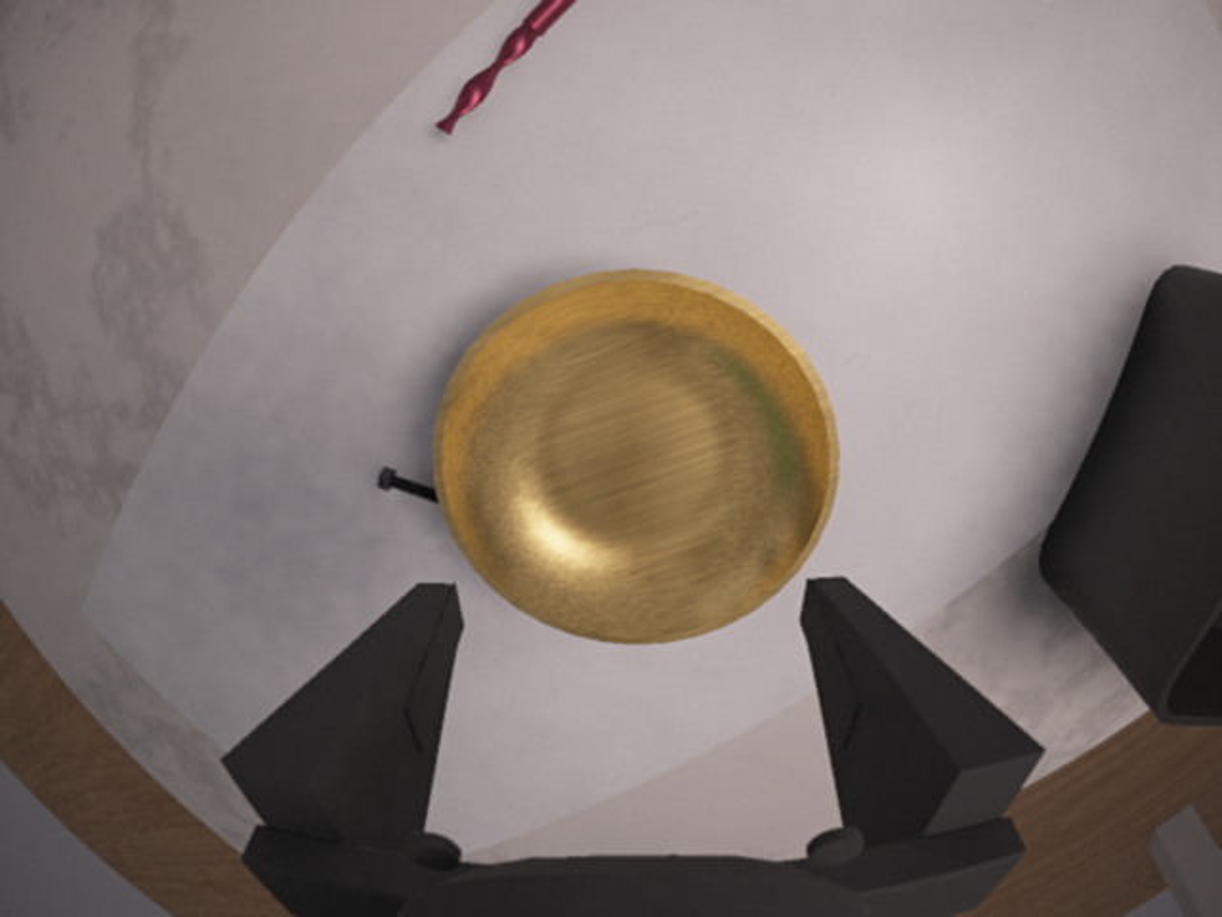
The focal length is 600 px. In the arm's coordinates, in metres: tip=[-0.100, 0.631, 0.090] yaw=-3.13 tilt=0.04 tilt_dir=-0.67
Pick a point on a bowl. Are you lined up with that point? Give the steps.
Bowl: at (636, 457)
Going straight down, the gripper lands at: (638, 432)
Offset right in the picture ≈ -0.001 m
Offset up in the picture ≈ -0.009 m
Picture right, in the arm's axes = (cos(yaw), sin(yaw)) = (cos(-3.13), sin(-3.13)) = (-1.000, -0.012)
Picture up, in the arm's axes = (-sin(yaw), cos(yaw)) = (0.012, -1.000)
Move = offset right × picture right + offset up × picture up = -0.001 × (-1.000, -0.012) + (-0.009) × (0.012, -1.000) = (0.001, 0.009) m
New position = tip + move = (-0.100, 0.631) + (0.001, 0.009) = (-0.099, 0.640) m
Length of the move = √(0.001² + 0.009²) = 0.009 m
Lined up (within 0.02 m)? 0.009 < 0.02, so yes
